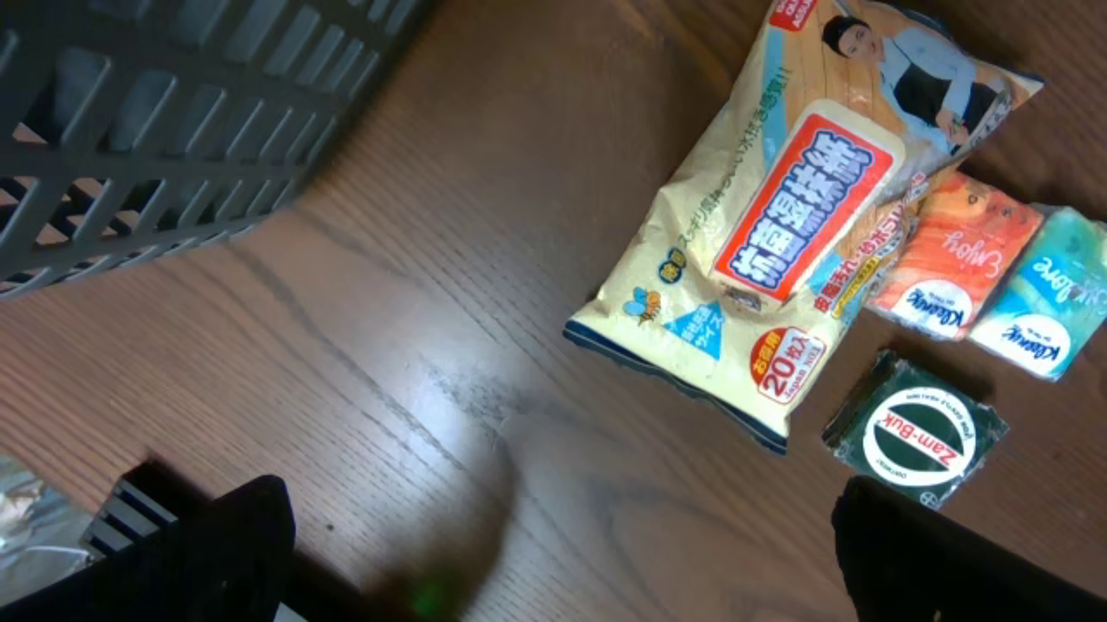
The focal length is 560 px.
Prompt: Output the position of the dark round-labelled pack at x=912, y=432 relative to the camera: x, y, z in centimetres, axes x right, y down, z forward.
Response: (18.3, 6.2, 28.8)

